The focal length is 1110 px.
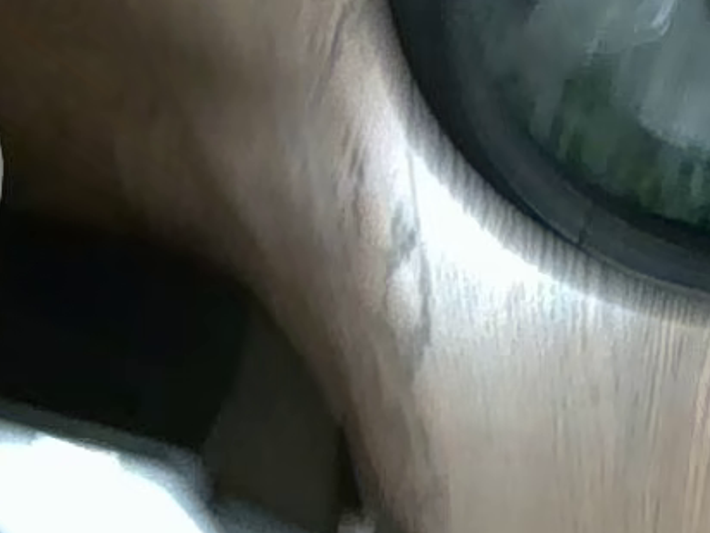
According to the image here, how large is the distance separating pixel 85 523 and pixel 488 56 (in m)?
0.315

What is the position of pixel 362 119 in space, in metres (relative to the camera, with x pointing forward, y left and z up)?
(0.631, -0.004, 0.084)

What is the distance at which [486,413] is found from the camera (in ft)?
2.518

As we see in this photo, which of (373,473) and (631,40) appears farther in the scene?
(373,473)

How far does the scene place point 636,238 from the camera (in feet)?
0.882

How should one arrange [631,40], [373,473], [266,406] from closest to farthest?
1. [631,40]
2. [266,406]
3. [373,473]

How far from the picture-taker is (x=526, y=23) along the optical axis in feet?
0.801

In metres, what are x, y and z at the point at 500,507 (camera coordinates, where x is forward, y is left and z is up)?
(0.823, -0.106, -0.176)

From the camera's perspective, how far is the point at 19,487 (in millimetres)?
458

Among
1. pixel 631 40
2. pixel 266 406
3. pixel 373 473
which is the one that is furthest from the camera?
pixel 373 473

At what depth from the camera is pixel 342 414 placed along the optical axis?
0.773 metres

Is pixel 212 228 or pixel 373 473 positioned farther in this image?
pixel 373 473

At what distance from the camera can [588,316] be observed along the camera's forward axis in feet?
2.345

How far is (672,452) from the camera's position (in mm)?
786

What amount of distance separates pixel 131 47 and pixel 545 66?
39.5 cm

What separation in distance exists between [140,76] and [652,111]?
0.403 meters

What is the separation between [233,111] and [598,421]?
0.339 metres

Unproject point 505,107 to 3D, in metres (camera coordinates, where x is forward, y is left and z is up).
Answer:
(0.248, -0.034, 0.036)

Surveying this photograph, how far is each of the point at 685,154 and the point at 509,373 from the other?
484 millimetres

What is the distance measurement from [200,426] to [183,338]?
8.2 cm

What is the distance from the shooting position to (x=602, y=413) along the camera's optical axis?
76.5 cm

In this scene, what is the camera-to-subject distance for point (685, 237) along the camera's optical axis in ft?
0.891
